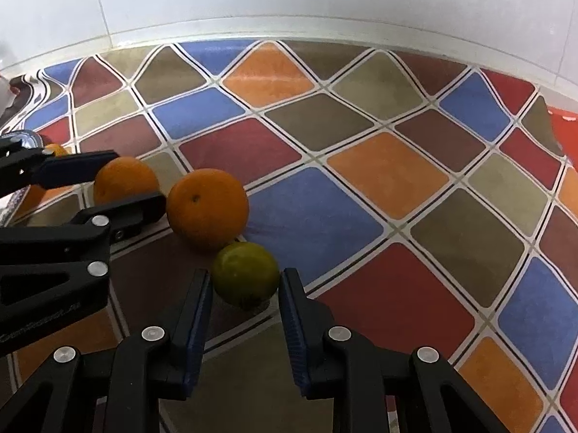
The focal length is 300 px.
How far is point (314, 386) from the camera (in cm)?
6.2
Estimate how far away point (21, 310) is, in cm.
6.7
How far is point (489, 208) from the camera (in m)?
0.157
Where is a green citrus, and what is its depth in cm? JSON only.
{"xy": [245, 274], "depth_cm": 11.5}
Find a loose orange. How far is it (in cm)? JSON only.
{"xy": [207, 209], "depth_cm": 14.2}
